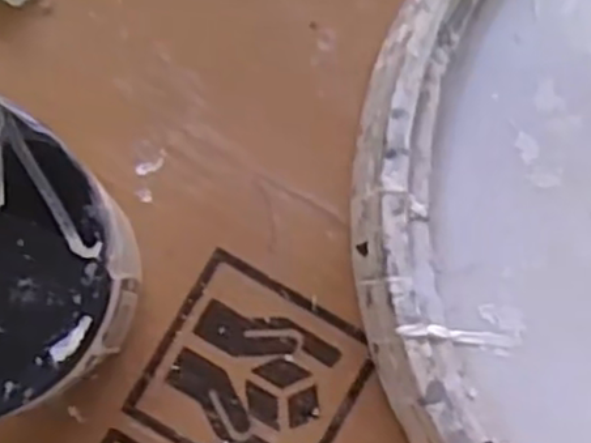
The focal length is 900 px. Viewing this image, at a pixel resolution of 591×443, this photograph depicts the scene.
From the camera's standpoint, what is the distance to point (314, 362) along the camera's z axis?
0.290 metres

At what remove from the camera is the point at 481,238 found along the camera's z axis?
0.277 m

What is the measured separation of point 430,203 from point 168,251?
0.279 ft

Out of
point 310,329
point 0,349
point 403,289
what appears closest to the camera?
point 0,349

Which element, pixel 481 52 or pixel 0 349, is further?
pixel 481 52

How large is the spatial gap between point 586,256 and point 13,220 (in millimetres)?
170

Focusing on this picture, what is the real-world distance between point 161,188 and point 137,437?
81 mm

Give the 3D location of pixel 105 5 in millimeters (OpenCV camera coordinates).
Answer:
(-63, -71, 299)

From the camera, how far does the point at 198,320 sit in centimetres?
28.8

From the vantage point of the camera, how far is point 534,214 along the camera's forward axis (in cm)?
27.9

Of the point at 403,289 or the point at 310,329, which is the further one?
the point at 310,329

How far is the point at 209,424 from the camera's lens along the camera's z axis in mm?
284

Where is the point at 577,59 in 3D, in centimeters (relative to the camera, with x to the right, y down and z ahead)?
(8.8, -5.0, 28.6)

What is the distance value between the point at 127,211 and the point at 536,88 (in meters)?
0.135

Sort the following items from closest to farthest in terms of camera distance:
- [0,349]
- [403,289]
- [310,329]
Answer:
[0,349] < [403,289] < [310,329]

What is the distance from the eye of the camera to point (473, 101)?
0.924ft

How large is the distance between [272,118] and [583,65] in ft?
0.326

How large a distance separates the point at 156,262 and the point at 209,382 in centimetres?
4.3

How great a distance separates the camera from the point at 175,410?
284 millimetres

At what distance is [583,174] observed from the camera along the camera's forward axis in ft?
0.922

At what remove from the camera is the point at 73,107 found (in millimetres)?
291

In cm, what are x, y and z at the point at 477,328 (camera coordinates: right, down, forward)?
(5.6, 3.3, 27.4)
